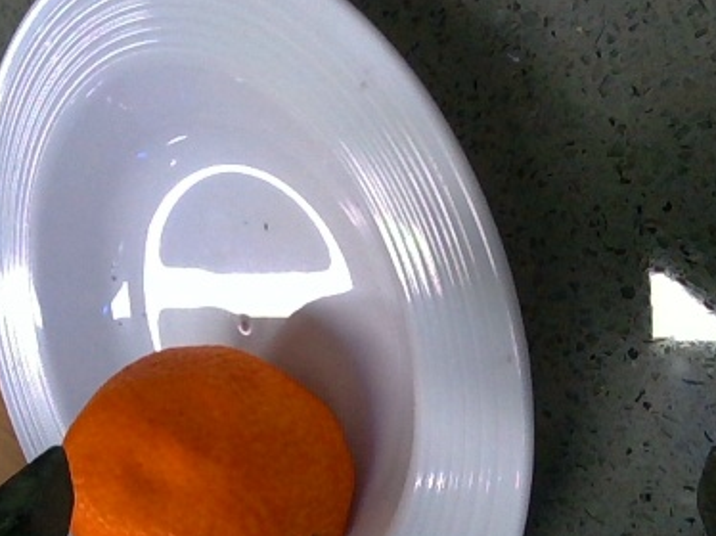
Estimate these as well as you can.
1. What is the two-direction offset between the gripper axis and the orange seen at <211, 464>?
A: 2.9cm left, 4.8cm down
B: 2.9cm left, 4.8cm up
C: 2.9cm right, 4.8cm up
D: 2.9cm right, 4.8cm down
A
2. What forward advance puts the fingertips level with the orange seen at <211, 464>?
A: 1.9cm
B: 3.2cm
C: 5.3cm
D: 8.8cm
C
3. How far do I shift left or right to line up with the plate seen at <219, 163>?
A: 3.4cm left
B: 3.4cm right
A
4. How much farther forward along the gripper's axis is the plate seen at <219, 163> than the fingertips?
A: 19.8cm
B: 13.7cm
B
